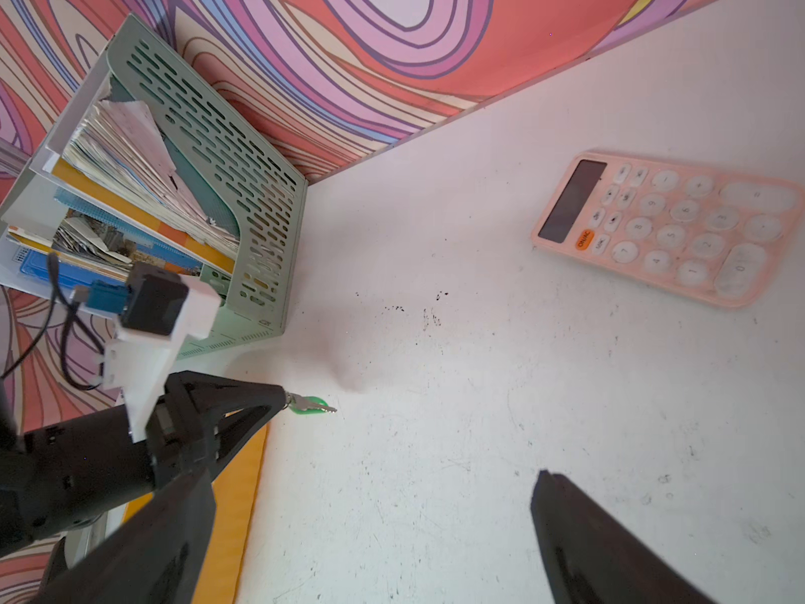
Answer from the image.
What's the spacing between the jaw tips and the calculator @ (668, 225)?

271 mm

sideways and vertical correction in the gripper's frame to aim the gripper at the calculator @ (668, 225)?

205 mm right, 26 mm up

